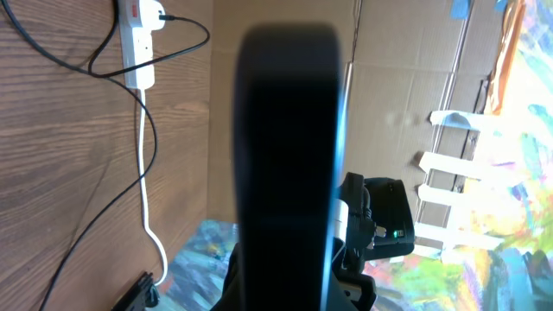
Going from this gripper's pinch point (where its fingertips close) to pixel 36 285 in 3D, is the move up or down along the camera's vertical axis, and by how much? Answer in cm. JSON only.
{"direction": "down", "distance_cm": 13.7}

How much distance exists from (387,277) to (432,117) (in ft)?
1.954

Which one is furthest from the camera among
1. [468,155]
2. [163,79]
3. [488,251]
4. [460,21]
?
[488,251]

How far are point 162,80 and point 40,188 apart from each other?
0.344 metres

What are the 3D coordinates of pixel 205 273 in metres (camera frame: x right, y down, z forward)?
(-0.290, 0.474, 1.129)

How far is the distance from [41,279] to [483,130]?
1.106 meters

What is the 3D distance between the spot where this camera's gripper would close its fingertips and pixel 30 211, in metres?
0.397

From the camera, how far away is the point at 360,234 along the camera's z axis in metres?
0.169

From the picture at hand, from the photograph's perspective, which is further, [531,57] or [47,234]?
[531,57]

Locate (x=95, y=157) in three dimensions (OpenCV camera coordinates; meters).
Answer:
(-0.291, 0.003, 0.446)

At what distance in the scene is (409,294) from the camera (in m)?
1.038

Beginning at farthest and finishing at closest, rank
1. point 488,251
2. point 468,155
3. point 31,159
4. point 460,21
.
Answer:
point 488,251, point 468,155, point 460,21, point 31,159

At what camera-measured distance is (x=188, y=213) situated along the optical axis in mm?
865

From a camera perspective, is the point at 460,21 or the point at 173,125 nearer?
the point at 173,125

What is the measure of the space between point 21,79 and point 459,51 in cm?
100.0

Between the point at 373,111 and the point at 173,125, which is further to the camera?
the point at 373,111

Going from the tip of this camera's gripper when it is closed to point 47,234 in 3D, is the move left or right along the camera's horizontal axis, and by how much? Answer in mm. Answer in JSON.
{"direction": "left", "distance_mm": 307}

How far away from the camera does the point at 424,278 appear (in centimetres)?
101.6

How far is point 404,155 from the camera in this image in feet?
2.991

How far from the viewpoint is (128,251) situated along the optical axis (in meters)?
0.566

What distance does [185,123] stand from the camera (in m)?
0.769

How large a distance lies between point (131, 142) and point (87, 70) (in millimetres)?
162

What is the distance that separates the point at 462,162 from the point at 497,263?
40.1 cm

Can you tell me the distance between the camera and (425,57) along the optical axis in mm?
837

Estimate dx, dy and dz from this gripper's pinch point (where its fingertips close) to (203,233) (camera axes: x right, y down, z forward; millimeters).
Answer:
(-283, 266, 987)

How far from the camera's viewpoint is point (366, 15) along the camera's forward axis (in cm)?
83.0

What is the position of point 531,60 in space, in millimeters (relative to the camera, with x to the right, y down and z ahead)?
(742, -279, 810)
